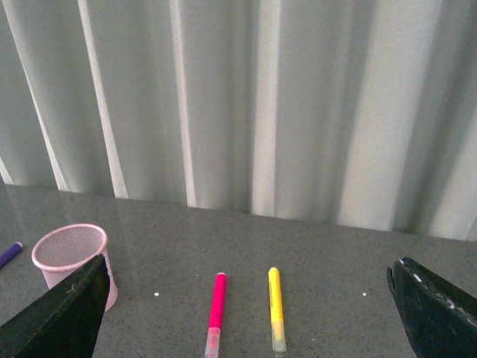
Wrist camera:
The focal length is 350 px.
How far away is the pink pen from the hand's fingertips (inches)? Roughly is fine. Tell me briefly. 15 inches, roughly.
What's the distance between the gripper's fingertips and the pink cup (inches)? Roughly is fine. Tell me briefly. It measures 17 inches.
